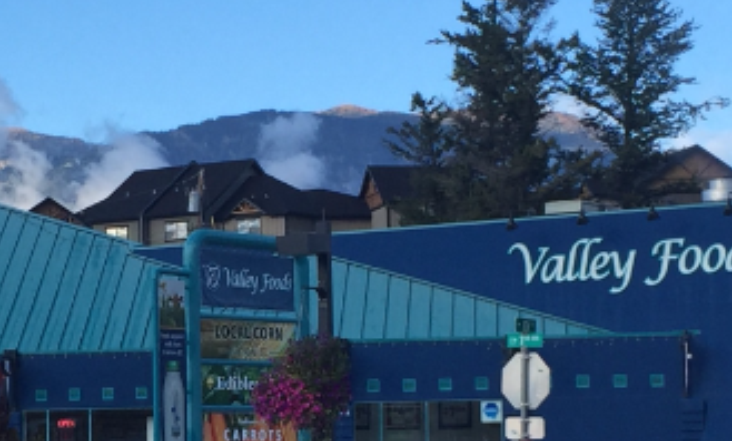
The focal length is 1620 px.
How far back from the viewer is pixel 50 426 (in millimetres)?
39140

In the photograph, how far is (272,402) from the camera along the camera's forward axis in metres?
20.2

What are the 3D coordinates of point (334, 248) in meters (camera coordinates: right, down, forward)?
(-0.82, 0.73, 42.73)

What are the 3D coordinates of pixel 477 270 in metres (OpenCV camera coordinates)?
(2.71, 1.23, 40.14)

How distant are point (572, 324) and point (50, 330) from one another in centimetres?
1256

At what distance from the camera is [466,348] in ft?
123

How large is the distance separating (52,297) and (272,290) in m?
16.5

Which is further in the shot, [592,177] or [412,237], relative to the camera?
[592,177]

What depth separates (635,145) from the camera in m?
80.8

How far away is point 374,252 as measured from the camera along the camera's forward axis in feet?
138

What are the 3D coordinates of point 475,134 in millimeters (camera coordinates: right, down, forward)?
(5149, -4064, 77704)

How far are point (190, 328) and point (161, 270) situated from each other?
101 centimetres

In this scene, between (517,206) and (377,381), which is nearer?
(377,381)

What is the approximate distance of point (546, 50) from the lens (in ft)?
257

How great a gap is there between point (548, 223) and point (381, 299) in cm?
438

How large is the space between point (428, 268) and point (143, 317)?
7286 mm

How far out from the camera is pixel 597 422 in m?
36.5

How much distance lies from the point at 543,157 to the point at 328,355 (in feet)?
184

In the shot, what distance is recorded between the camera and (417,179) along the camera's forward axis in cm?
7797

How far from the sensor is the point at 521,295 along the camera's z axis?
3941 cm
